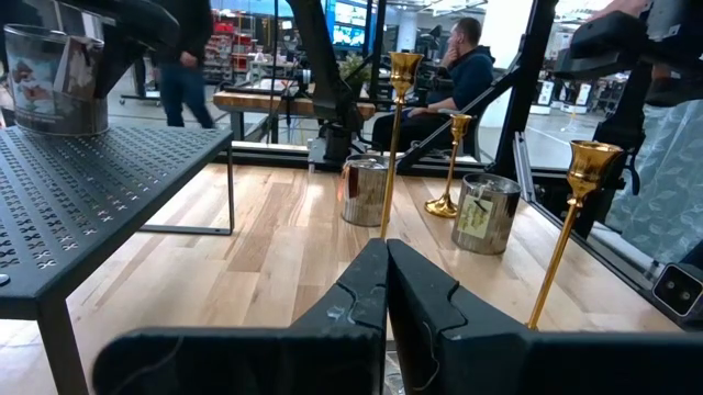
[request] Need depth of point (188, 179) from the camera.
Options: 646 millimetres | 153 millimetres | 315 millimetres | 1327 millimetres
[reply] 315 millimetres
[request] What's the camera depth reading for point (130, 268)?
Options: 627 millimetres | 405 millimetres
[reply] 405 millimetres
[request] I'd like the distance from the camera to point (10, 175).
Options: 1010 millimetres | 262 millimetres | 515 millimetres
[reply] 262 millimetres
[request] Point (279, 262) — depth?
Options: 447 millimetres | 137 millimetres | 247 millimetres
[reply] 447 millimetres
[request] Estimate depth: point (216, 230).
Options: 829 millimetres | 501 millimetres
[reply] 501 millimetres
